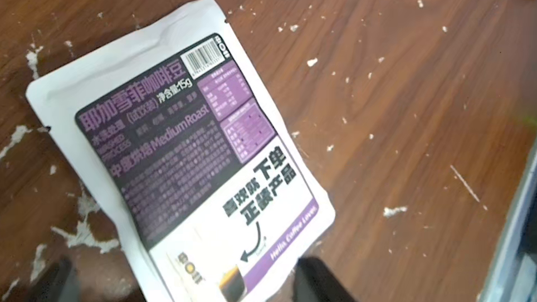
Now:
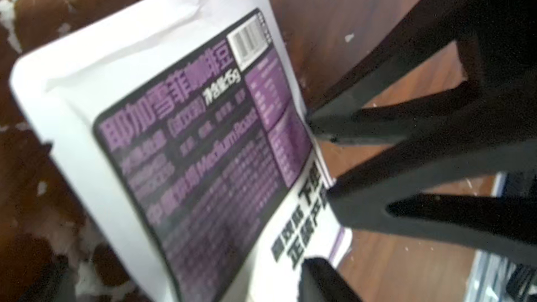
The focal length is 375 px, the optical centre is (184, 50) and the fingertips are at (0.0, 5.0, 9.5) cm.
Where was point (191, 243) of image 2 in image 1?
[144, 191]
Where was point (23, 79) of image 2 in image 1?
[33, 93]
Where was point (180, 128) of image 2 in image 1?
[137, 118]
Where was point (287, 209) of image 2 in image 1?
[241, 179]
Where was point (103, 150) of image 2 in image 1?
[81, 131]
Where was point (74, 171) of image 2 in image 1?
[65, 146]
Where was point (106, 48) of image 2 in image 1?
[86, 71]
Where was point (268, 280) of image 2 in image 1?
[219, 227]
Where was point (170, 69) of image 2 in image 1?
[130, 81]
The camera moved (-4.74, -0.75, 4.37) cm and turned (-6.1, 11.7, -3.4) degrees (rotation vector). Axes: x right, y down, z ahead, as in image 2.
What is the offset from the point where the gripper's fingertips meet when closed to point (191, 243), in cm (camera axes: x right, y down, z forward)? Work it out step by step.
Same point in image 1: (144, 191)
Lens distortion: small
Without the rotation = (144, 191) rotated by (6.1, -11.7, 3.4) degrees = (59, 147)
Disparity in x = 59 - 191 = -132 px
Pixels from centre = 59 - 184 = -125 px
Depth = (focal length * move right - pixels from centre * move ahead) / disparity = (375 * (-4.74) - (-125) * 4.37) / (-132) = (-1777.5 - (-546.25)) / (-132) = -1231.25 / (-132) = 9.3 cm
Right of the camera ≈ 0.2 cm
Down from the camera ≈ 4.5 cm
From the fingertips = (right, down, depth) - fingertips = (0.2, 4.5, 9.3) - (0.0, 5.0, 9.5) = (0.2, -0.5, -0.2) cm
Would closing now pinch that exact spot? yes
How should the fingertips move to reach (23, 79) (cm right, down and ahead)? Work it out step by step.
Same point in image 1: (33, 93)
Lens distortion: small
Without the rotation = (33, 93) rotated by (6.1, -11.7, 3.4) degrees = (-66, 43)
Disparity in x = -66 - 23 = -89 px
Pixels from centre = -66 - 184 = -250 px
Depth = (focal length * move right - pixels from centre * move ahead) / disparity = (375 * (-4.74) - (-250) * 4.37) / (-89) = (-1777.5 - (-1092.5)) / (-89) = -685 / (-89) = 7.7 cm
Right of the camera = (x - centre x) * depth / focal length = (23 - 184) * 7.7 / 375 = -3.3 cm
Down from the camera = (y - centre y) * depth / focal length = (79 - 50) * 7.7 / 375 = 0.6 cm
From the fingertips = (right, down, depth) - fingertips = (-3.3, 0.6, 7.7) - (0.0, 5.0, 9.5) = (-3.3, -4.4, -1.8) cm
Would closing now pinch that exact spot? no
